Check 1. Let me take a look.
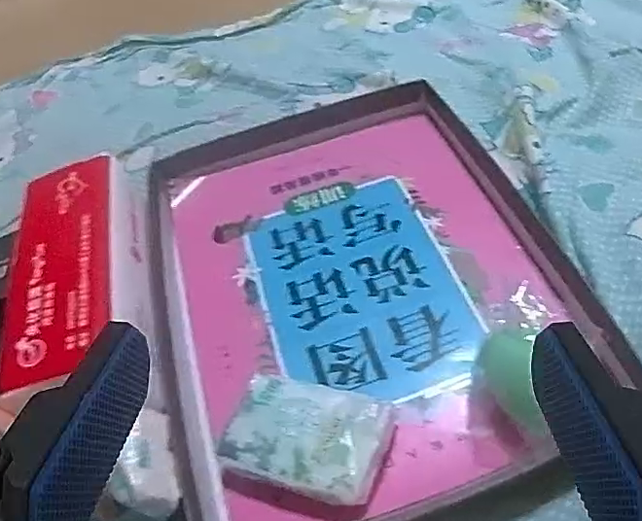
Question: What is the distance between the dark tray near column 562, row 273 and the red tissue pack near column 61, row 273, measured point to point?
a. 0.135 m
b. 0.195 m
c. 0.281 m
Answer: c.

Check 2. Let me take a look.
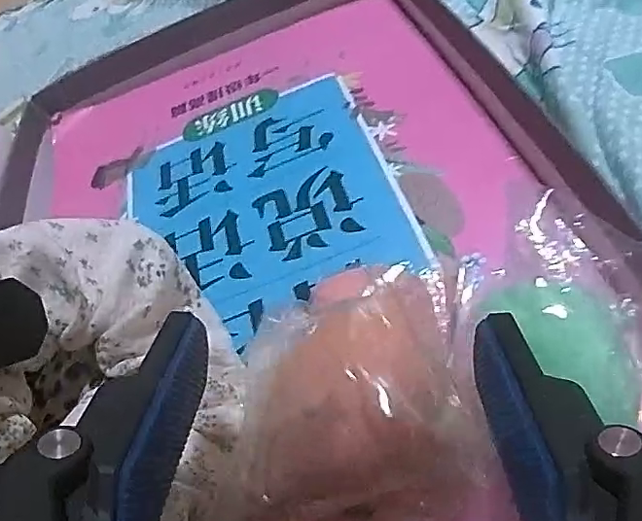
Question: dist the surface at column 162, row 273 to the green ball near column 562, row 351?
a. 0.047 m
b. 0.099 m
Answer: b.

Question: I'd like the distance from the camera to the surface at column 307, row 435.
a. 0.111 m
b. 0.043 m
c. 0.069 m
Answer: a.

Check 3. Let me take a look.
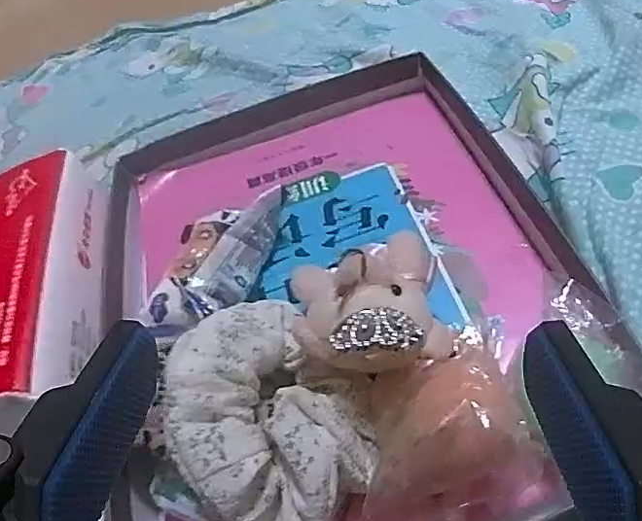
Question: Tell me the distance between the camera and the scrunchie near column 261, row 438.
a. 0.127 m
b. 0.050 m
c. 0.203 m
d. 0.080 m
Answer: c.

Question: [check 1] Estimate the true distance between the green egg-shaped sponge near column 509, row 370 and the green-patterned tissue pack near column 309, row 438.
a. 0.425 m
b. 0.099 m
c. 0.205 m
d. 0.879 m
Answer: b.

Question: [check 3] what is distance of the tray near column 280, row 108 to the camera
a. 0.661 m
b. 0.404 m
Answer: b.

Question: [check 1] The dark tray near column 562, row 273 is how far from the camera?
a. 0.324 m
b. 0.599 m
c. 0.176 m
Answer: a.

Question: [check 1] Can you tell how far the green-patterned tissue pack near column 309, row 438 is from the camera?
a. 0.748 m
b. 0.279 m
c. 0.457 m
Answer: b.

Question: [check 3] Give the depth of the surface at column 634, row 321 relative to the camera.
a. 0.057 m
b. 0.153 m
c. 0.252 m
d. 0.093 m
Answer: c.

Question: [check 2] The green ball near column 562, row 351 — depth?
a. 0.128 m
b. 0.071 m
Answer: a.

